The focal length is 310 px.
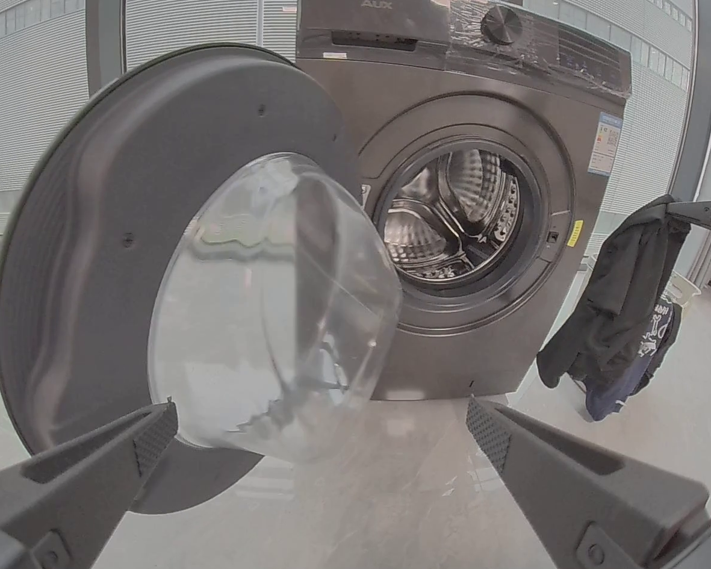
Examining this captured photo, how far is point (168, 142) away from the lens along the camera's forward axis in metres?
0.133

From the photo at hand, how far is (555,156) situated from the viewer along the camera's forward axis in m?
0.469

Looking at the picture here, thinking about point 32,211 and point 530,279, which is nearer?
point 32,211

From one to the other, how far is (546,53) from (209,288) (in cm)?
55.4

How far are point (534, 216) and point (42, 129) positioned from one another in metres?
1.793

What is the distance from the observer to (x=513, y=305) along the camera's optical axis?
628 mm

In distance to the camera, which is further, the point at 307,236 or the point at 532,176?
the point at 532,176

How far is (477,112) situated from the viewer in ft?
1.400

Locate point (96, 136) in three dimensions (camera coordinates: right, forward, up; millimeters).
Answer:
(-125, 109, 70)

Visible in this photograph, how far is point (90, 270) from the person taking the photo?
11.6 cm

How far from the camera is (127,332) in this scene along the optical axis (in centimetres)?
14.5

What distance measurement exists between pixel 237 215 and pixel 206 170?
3.7 cm

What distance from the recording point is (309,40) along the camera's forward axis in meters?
0.344

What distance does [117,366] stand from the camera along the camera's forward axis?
0.143 meters

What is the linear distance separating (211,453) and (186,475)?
0.032 m

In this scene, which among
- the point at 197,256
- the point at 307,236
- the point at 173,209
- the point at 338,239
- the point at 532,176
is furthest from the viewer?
the point at 532,176

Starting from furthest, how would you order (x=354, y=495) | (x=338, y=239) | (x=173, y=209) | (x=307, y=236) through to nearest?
(x=354, y=495)
(x=338, y=239)
(x=307, y=236)
(x=173, y=209)

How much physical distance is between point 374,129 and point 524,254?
1.217ft

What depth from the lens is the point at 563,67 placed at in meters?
0.373

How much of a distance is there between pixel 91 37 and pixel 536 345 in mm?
1682

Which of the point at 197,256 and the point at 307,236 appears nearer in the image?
the point at 197,256

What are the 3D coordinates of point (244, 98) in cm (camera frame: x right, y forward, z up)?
(-7.0, 17.2, 12.0)

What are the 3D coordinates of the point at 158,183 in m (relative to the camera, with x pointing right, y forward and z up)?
(-0.102, 0.136, 0.051)
